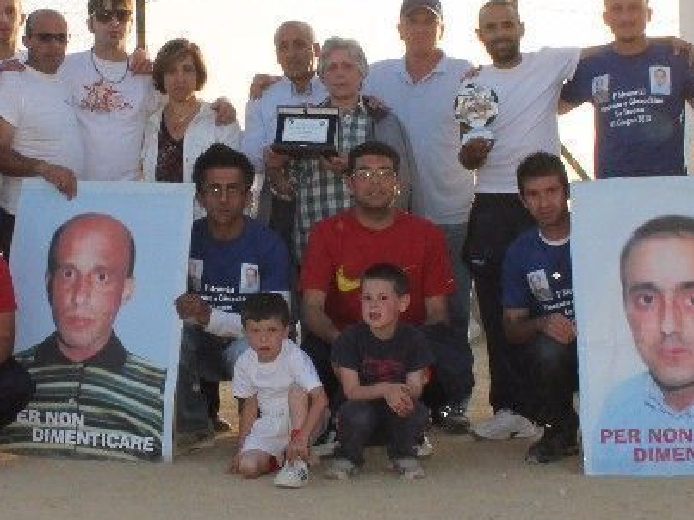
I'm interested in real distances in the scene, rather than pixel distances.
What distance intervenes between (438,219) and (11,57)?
1.92 m

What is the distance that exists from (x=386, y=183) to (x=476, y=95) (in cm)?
55

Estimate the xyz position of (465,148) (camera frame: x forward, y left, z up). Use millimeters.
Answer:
(5966, -459, 434)

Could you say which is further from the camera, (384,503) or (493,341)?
(493,341)

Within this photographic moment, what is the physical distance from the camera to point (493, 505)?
4.83 metres

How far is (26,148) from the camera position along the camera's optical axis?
19.6ft

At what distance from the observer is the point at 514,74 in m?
6.15

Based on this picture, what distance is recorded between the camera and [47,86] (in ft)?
19.6

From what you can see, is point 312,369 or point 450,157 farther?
point 450,157

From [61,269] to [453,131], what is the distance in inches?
68.2

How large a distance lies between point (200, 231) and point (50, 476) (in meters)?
1.25

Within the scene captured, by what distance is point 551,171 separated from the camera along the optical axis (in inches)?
228

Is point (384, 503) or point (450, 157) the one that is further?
point (450, 157)

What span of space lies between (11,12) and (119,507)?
2.64 meters

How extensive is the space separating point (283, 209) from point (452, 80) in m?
0.89

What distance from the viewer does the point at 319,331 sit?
224 inches

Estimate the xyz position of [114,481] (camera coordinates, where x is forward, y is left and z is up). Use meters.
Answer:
(5.17, 0.80, -0.76)

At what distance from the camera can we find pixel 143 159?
6.25 meters

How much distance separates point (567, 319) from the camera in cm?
566

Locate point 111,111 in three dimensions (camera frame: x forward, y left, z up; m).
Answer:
(6.13, 0.97, 0.61)

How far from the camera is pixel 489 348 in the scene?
6380mm
